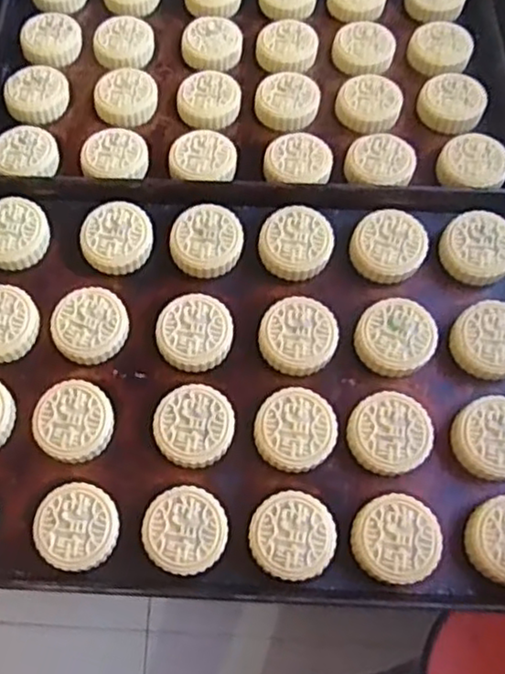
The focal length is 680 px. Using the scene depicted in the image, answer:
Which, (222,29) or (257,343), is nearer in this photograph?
(257,343)

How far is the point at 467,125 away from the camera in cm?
80.2

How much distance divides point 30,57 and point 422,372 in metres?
0.583

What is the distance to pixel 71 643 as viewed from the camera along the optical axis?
4.253ft

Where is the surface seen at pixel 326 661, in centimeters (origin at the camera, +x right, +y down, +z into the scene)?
(13.8, 61.9, 129.0)

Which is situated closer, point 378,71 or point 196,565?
point 196,565

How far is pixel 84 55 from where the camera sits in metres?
0.835

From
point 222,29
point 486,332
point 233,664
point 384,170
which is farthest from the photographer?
point 233,664

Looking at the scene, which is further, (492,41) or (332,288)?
(492,41)

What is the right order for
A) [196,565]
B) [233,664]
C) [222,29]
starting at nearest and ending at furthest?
[196,565], [222,29], [233,664]

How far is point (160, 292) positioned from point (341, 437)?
22.4 cm

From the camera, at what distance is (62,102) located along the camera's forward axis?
779mm

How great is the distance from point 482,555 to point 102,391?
0.358m

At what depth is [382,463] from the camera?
60.1 cm

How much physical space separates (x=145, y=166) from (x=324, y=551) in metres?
0.438

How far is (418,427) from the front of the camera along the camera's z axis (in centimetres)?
61.1

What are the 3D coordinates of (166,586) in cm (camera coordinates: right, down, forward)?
(-7.3, 21.0, 55.8)

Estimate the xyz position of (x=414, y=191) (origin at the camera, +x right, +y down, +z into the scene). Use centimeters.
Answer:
(15.7, -14.1, 69.4)

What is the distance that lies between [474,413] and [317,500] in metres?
0.161

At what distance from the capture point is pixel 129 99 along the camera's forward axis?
76.9 cm

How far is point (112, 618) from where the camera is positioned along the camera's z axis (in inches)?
51.74

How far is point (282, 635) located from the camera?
1.319 m

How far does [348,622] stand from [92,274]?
939 millimetres
